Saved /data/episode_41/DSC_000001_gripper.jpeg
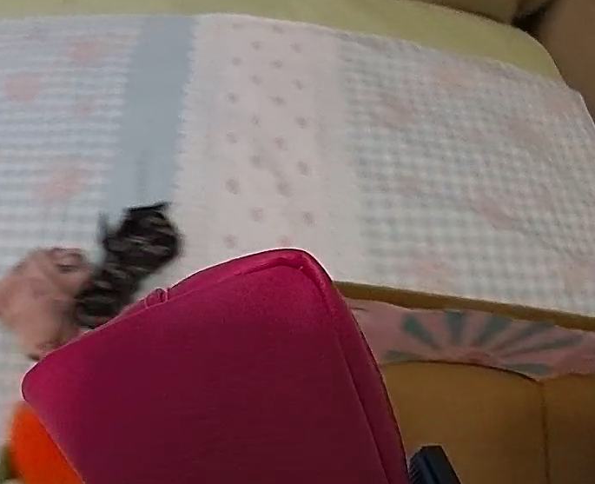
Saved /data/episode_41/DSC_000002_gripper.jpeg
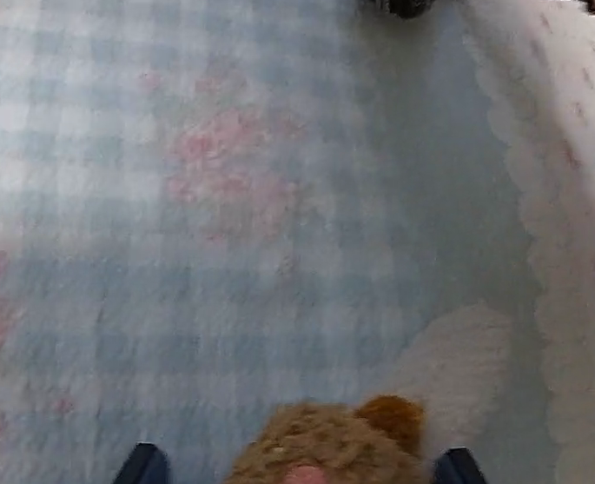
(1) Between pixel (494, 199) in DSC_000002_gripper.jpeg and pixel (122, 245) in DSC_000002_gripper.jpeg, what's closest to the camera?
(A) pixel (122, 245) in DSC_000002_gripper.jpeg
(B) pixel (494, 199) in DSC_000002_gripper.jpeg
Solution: A
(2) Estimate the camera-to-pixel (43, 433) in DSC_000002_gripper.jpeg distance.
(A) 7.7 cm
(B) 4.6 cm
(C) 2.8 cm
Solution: A
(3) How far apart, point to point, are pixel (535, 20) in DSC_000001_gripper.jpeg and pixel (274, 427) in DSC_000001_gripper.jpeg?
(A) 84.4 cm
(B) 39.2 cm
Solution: A
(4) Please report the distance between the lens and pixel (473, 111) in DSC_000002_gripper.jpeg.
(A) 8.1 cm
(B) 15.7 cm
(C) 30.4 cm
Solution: B
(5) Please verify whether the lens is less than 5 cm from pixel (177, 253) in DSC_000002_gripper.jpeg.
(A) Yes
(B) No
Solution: B
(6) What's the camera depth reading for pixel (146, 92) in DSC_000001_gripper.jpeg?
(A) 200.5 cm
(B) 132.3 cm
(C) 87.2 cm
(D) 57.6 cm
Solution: D
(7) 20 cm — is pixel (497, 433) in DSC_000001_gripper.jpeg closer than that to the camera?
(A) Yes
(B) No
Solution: B
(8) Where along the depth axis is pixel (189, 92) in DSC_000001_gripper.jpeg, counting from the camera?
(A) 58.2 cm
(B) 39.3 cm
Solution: A
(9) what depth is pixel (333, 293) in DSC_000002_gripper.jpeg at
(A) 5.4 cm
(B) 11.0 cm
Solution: B
